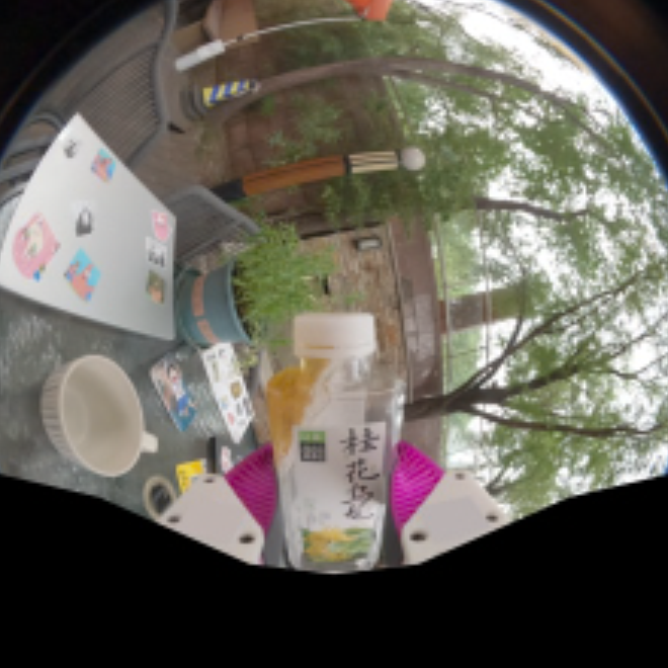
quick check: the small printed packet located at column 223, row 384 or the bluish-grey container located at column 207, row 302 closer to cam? The bluish-grey container
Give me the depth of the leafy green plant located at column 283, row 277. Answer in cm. 38.9 cm
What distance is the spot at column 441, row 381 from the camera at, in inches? 153.5 in
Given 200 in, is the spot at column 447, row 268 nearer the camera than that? Yes
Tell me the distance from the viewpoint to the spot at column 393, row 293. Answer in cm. 333.4 cm
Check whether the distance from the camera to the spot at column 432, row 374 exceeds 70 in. Yes
